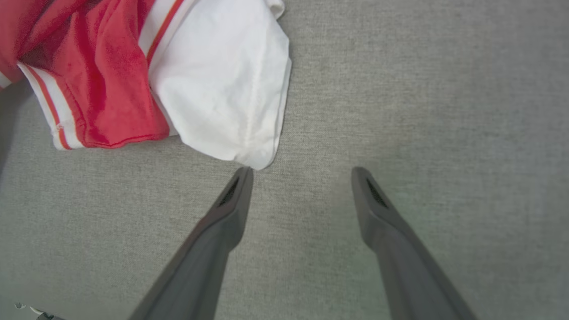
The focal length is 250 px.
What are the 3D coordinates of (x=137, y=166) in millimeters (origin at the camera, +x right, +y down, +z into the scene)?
(-102, 5, 174)

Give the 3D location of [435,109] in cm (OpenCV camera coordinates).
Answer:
(8.3, -2.8, 13.0)

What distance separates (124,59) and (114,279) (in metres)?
0.153

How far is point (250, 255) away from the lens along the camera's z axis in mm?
152

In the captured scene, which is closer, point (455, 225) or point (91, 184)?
point (455, 225)

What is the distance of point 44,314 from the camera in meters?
0.202

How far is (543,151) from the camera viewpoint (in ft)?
0.380

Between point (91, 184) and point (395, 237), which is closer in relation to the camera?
point (395, 237)

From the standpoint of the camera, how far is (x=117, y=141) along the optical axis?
0.149 meters

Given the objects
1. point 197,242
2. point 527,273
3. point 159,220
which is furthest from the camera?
point 159,220

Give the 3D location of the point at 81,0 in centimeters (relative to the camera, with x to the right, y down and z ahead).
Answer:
(-15.2, -12.0, 18.2)

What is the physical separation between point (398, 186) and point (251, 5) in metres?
0.132

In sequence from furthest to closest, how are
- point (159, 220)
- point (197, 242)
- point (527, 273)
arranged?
point (159, 220) → point (527, 273) → point (197, 242)

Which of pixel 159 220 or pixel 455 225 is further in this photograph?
pixel 159 220

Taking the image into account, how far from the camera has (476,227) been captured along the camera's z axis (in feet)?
0.400

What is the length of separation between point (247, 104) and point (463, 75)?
0.396 ft

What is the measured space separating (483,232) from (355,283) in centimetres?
7.3

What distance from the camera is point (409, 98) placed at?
13.4 cm

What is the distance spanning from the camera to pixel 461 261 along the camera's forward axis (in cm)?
12.3

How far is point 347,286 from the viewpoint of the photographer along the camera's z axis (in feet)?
0.452

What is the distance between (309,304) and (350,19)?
172 millimetres

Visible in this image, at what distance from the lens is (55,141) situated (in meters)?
0.156

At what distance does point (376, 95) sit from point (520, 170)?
8.5 cm
